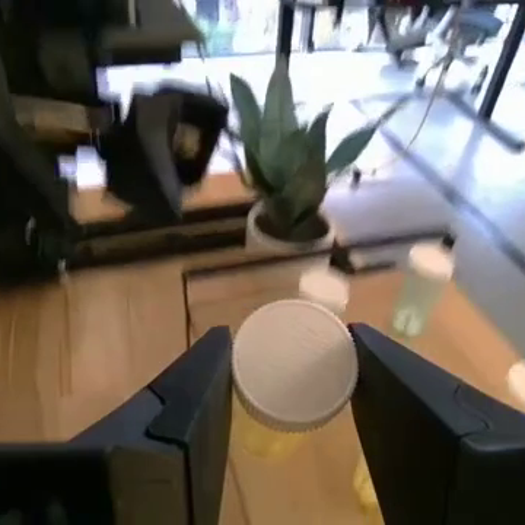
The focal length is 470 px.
Asked which side of the bottle at [430, 270] the white cap at [293, 358] is on, which answer would be a lie, right or left?
(A) left
(B) right
B
If I put my fingers on the left side of the bottle at [430, 270], from the camera's view, are they between the bottle at [430, 270] and the white cap at [293, 358]?
(A) yes
(B) no
A
Considering only the bottle at [430, 270] and the white cap at [293, 358], is the bottle at [430, 270] in the foreground or the background?
(A) the background
(B) the foreground
A
Suppose a laser rangefinder on the camera measures both. Which reflection returns sooner, the white cap at [293, 358] or the bottle at [430, 270]?
(A) the white cap
(B) the bottle
A
In image coordinates where y increases downward, which object has the bigger y value: the bottle at [430, 270] or the white cap at [293, 358]?
(A) the white cap
(B) the bottle
A
